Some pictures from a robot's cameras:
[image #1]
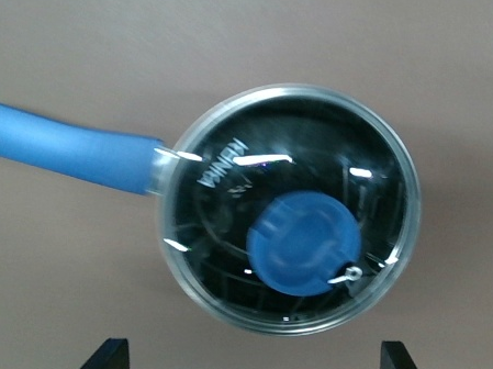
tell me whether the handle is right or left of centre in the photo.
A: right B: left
B
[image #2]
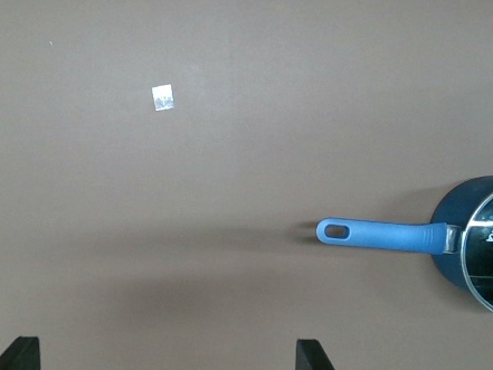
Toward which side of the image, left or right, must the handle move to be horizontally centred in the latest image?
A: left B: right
A
